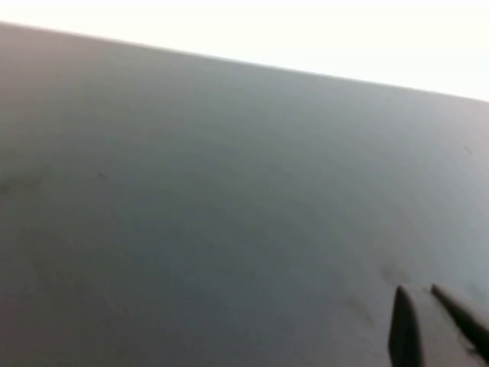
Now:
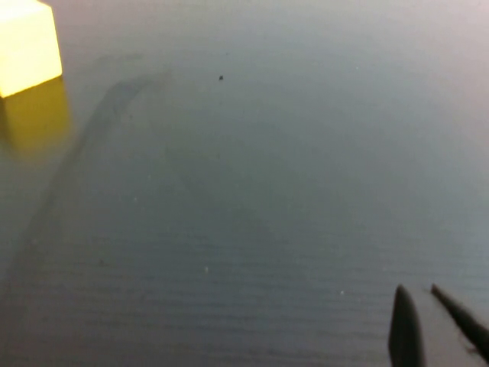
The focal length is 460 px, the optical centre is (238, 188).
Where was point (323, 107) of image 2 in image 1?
[208, 216]
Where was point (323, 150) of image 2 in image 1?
[205, 260]
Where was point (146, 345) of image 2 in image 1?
out of view
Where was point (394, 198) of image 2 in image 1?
[269, 308]
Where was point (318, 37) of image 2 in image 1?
[206, 146]
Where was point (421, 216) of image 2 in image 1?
[293, 326]
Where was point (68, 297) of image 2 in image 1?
out of view
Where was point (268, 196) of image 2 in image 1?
[148, 315]
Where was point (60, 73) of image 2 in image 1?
out of view
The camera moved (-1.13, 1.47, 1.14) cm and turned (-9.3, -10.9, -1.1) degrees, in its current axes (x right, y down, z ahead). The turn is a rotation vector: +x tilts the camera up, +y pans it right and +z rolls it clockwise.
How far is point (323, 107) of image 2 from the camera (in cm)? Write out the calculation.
Same point in image 1: (208, 216)
Lens distortion: small
Corrected for the turn = (208, 216) rotated by (9.3, 10.9, 1.1) degrees = (296, 141)
Disparity in y = 141 − 107 = 34 px
Pixels from centre = 141 − 188 = -47 px
Depth = (focal length × move down − pixels from centre × move ahead) ÷ disparity = (460 × 1.47 − (-47) × 1.14) ÷ 34 = (676.2 − (-53.58)) ÷ 34 = 729.78 ÷ 34 = 21.5 cm
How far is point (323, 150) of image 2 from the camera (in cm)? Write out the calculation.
Same point in image 1: (205, 260)
Lens distortion: small
Corrected for the turn = (205, 260) rotated by (9.3, 10.9, 1.1) degrees = (292, 185)
Disparity in y = 185 − 150 = 35 px
Pixels from centre = 185 − 188 = -3 px
Depth = (focal length × move down − pixels from centre × move ahead) ÷ disparity = (460 × 1.47 − (-3) × 1.14) ÷ 35 = (676.2 − (-3.42)) ÷ 35 = 679.62 ÷ 35 = 19.4 cm
